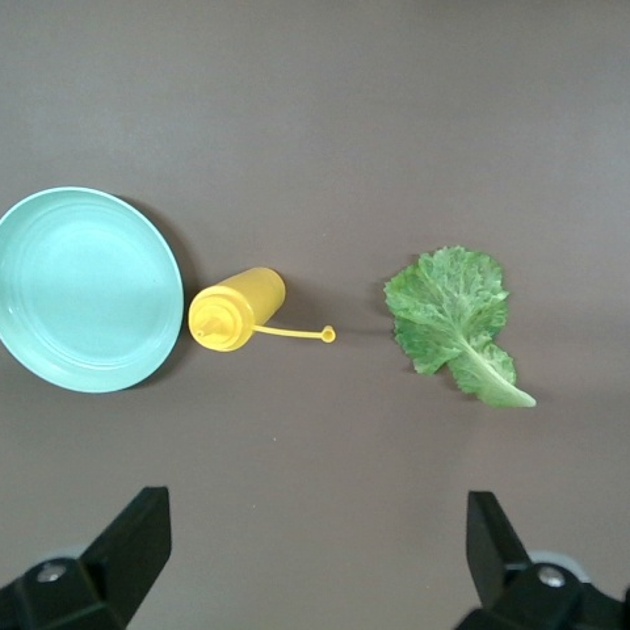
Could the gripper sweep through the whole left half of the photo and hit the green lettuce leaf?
no
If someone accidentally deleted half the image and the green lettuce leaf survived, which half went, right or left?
left
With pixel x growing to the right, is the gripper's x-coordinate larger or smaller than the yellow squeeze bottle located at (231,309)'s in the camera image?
larger
